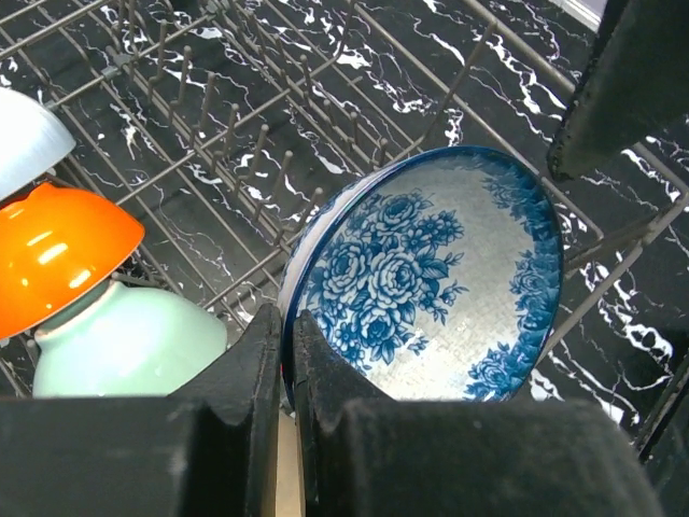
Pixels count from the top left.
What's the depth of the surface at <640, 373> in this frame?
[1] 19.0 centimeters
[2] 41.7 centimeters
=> 2
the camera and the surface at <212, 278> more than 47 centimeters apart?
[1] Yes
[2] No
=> 2
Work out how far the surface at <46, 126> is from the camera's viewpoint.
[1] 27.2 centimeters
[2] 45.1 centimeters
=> 1
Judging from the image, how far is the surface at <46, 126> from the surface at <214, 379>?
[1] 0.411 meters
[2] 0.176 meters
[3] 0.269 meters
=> 3
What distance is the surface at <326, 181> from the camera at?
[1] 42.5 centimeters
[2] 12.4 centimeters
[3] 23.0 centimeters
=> 1
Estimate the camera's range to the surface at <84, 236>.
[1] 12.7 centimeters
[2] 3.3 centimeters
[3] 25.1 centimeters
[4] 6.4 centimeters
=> 3
